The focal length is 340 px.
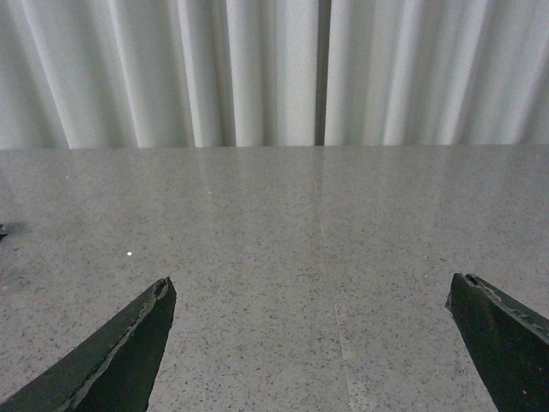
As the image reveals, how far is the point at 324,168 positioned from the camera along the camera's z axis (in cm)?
58.0

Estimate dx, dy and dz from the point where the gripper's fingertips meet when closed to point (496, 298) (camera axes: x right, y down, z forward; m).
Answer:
(0.047, -0.001, -0.017)

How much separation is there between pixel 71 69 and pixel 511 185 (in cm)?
78.5

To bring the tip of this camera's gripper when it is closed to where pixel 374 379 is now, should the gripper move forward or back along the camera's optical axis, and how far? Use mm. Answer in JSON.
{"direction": "forward", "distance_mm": 150}

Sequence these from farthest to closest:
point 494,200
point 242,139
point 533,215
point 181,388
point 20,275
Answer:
point 242,139 → point 494,200 → point 533,215 → point 20,275 → point 181,388

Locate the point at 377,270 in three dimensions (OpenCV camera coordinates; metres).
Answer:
(0.107, 0.063, 0.354)

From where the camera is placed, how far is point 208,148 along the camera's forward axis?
2.202 feet

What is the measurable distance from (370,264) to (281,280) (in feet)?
0.317

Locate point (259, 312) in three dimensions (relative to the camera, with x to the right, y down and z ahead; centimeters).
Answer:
(-1.4, 9.2, 30.6)

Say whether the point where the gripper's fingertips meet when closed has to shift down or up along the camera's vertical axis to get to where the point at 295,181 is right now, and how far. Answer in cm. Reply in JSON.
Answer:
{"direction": "up", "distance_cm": 6.7}

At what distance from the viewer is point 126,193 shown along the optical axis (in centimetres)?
51.1

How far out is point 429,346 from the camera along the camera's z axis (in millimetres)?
274

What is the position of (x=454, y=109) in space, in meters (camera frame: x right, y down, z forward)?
(0.349, -0.196, 0.660)

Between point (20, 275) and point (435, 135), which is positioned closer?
point (20, 275)

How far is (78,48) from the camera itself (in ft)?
2.042

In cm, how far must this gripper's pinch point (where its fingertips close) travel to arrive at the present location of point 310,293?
23.5

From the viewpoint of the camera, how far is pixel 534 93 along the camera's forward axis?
639 millimetres

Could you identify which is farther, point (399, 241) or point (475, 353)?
point (399, 241)

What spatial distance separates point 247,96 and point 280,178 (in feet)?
0.662

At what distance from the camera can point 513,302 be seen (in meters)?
0.083

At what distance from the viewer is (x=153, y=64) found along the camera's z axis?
638mm

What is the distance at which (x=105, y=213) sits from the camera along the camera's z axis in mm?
461

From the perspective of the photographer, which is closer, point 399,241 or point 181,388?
point 181,388

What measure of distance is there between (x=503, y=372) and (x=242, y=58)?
63.0 cm

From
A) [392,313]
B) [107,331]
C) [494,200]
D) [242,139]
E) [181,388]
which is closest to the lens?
[107,331]

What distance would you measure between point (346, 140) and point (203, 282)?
1.543 ft

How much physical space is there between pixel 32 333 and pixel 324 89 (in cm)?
58.5
